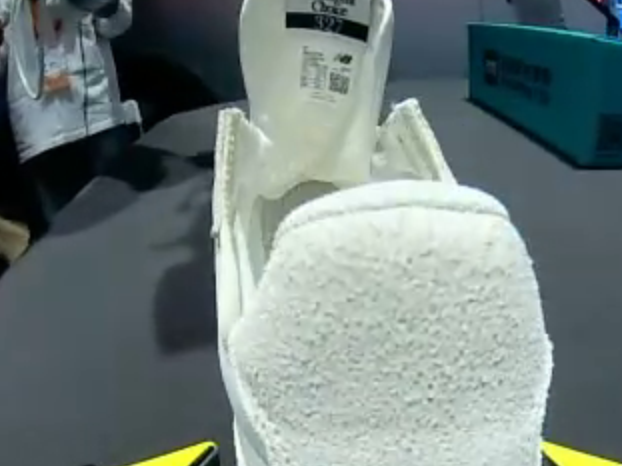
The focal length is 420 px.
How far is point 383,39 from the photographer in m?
0.151

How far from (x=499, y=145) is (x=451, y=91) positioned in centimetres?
37.0

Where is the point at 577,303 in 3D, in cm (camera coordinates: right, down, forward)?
(14.9, 3.5, 20.2)

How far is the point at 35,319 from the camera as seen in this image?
0.282m

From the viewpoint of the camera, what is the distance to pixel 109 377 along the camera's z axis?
21.3 centimetres

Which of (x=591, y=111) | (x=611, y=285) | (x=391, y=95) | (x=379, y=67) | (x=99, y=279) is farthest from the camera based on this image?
(x=391, y=95)

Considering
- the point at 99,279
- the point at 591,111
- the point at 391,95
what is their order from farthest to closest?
the point at 391,95 → the point at 591,111 → the point at 99,279

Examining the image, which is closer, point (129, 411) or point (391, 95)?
point (129, 411)

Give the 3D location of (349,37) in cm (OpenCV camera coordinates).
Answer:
(1.3, -8.0, 15.8)

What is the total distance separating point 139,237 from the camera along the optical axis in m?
0.370

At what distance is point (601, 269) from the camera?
0.225 metres

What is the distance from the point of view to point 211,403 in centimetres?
18.6

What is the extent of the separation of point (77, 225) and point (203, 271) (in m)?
0.244

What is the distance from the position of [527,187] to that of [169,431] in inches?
13.25

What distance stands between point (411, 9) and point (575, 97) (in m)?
2.274

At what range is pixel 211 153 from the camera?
572mm

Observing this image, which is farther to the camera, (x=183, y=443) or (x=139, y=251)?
(x=139, y=251)

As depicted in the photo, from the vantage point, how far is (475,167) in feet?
1.301

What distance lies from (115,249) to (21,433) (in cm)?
20.1

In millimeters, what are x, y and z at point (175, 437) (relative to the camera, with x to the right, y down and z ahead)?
(-65, 90, 170)

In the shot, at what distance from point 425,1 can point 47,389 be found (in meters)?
2.650

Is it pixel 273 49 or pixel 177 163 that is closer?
pixel 273 49

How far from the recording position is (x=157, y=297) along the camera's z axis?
275 mm
